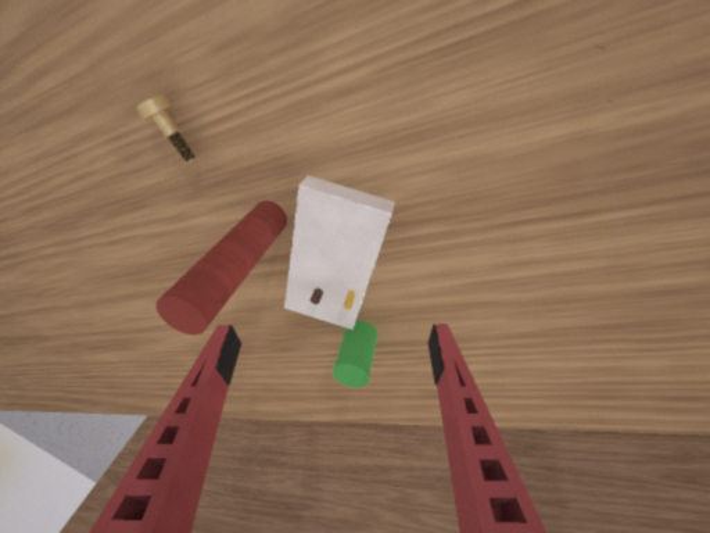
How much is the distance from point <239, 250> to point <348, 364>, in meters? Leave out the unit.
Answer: 0.100
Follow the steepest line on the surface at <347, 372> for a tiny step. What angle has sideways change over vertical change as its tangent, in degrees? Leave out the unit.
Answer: 90
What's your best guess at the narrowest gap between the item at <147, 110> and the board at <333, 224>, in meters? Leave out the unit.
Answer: 0.061
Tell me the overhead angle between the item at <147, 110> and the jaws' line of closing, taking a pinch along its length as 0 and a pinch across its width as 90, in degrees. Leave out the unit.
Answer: 66
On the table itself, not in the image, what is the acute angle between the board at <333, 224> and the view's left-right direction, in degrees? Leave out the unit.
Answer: 77
